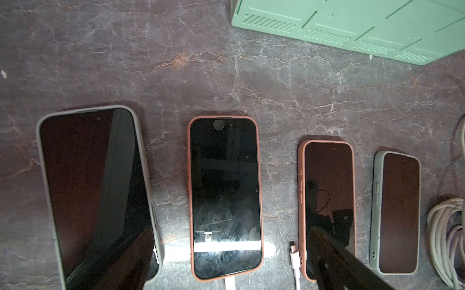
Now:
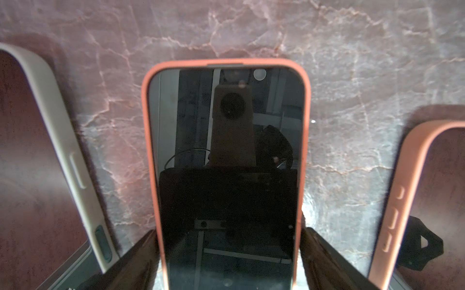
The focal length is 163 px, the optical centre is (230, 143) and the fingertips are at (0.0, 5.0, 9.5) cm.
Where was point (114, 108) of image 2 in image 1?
[166, 136]
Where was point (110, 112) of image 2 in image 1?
[164, 138]
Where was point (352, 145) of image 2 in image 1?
[278, 152]
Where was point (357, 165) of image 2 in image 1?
[282, 162]
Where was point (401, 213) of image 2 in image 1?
[302, 181]
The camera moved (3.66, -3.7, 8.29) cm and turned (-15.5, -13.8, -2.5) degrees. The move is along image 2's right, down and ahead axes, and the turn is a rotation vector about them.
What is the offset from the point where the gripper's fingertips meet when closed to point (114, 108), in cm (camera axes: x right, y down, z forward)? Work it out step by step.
Same point in image 1: (166, 136)
Lens distortion: small
With the camera's turn undone = (166, 136) rotated by (15.5, 13.8, 2.5) degrees = (208, 90)
Parallax in x = 208 - 114 = 94 px
Pixels from centre = 208 - 230 = -22 px
Depth = (focal length × move right - pixels from centre × move ahead) / parallax = (163 × 3.66 - (-22) × 8.29) / 94 = (596.58 - (-182.38)) / 94 = 778.96 / 94 = 8.3 cm
Right of the camera = (x - centre x) × depth / focal length = (114 - 230) × 8.3 / 163 = -5.9 cm
Down from the camera = (y - centre y) × depth / focal length = (108 - 143) × 8.3 / 163 = -1.8 cm
Offset = (right, down, depth) - fingertips = (-5.9, -1.8, 8.3) - (0.0, 5.0, 9.5) = (-5.9, -6.8, -1.2) cm
Would the fingertips close on that exact spot? no
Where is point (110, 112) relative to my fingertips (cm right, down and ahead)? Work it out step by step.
Same point in image 1: (164, 138)
Lens distortion: small
With the camera's turn undone = (164, 138) rotated by (15.5, 13.8, 2.5) degrees = (206, 92)
Parallax in x = 206 - 110 = 96 px
Pixels from centre = 206 - 230 = -24 px
Depth = (focal length × move right - pixels from centre × move ahead) / parallax = (163 × 3.66 - (-24) × 8.29) / 96 = (596.58 - (-198.96)) / 96 = 795.54 / 96 = 8.3 cm
Right of the camera = (x - centre x) × depth / focal length = (110 - 230) × 8.3 / 163 = -6.1 cm
Down from the camera = (y - centre y) × depth / focal length = (112 - 143) × 8.3 / 163 = -1.6 cm
Offset = (right, down, depth) - fingertips = (-6.1, -1.6, 8.3) - (0.0, 5.0, 9.5) = (-6.1, -6.6, -1.2) cm
Would the fingertips close on that exact spot? no
